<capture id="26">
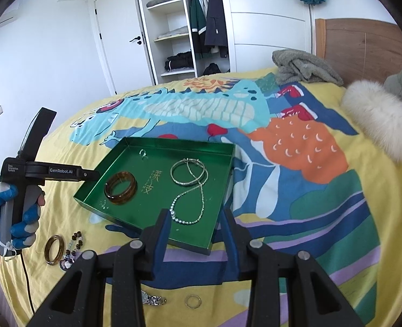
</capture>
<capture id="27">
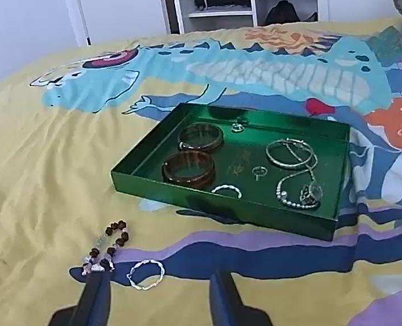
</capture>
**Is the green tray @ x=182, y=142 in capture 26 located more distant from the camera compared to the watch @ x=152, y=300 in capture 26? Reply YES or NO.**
YES

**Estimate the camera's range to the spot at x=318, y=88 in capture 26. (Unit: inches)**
approx. 17.5 inches

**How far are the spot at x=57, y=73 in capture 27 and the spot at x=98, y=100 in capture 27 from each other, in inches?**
approx. 16.0 inches

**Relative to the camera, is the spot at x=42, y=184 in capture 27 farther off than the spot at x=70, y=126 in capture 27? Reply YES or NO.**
NO

